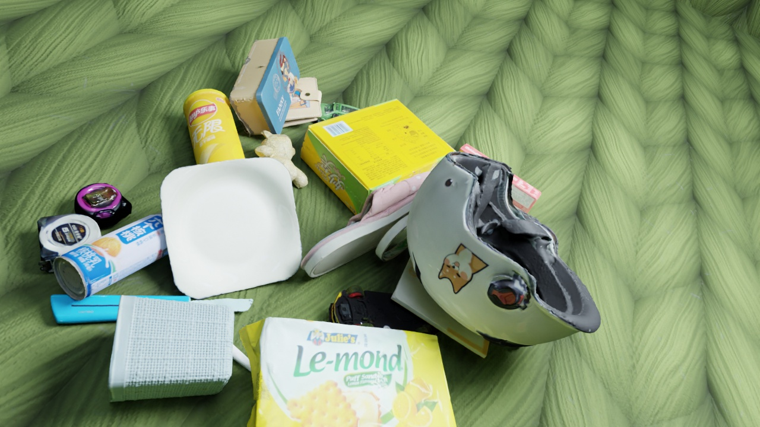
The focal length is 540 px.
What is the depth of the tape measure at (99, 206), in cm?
68.5
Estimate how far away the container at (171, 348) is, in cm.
56.0
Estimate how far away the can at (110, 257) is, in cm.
63.3
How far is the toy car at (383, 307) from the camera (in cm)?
70.0
